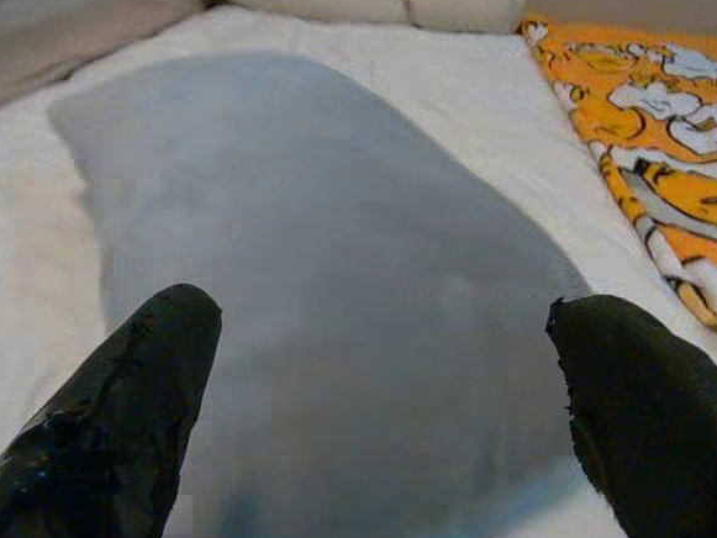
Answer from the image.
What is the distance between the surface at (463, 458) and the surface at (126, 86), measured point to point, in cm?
~33.3cm
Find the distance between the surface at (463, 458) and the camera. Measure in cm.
~18.9cm
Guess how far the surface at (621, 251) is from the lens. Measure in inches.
~18.1in
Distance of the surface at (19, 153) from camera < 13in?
No
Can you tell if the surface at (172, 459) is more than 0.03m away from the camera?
Yes
